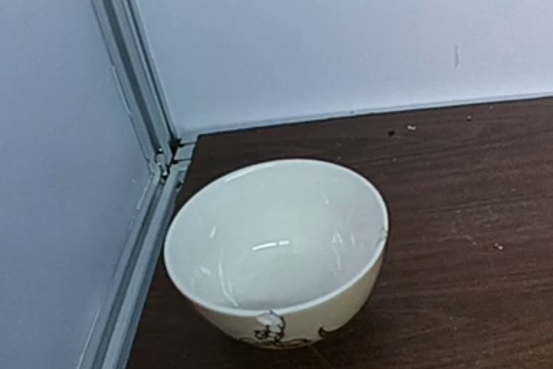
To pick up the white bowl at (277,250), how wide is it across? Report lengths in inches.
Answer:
4.4 inches
